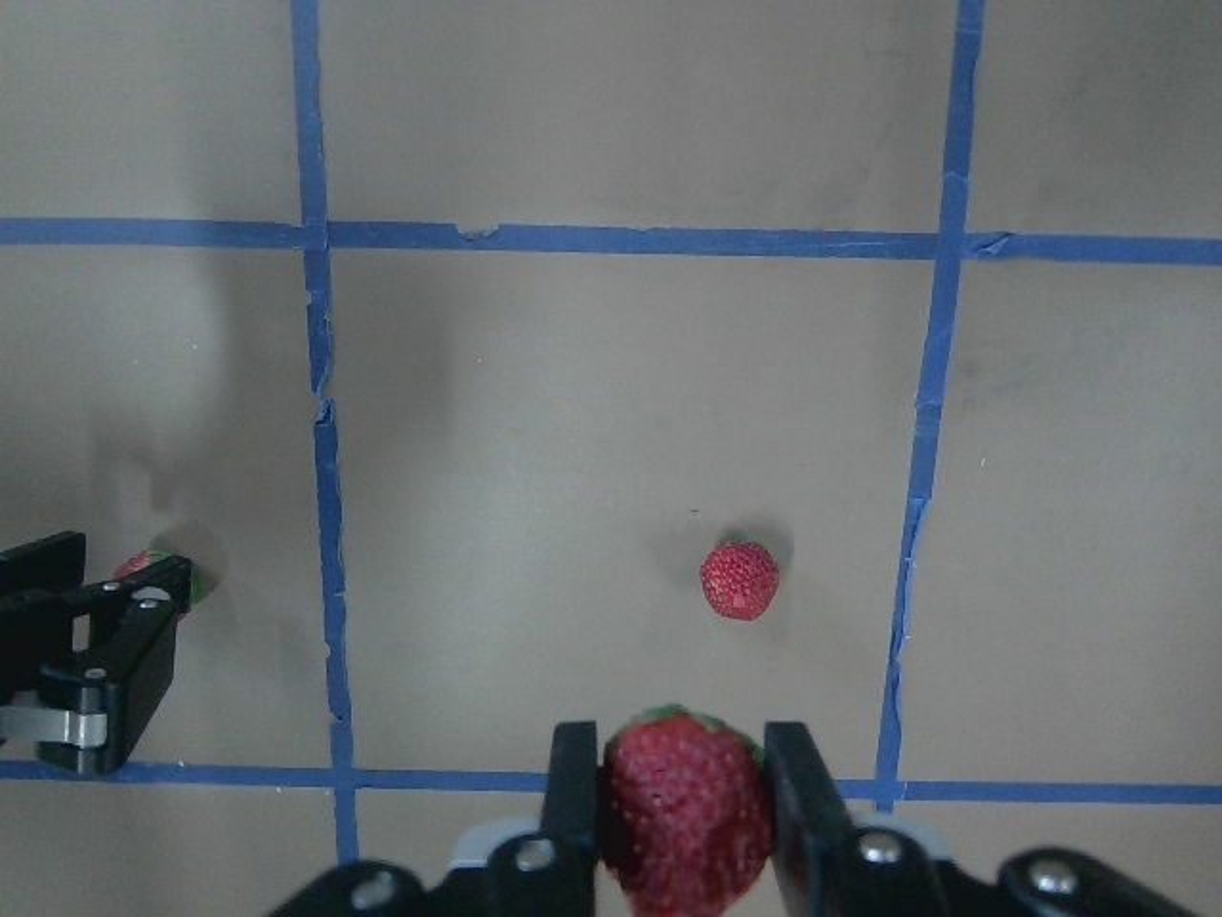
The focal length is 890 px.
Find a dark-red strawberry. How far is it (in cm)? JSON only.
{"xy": [739, 577], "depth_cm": 34.3}
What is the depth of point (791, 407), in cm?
35.5
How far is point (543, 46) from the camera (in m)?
0.32
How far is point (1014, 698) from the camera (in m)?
0.39
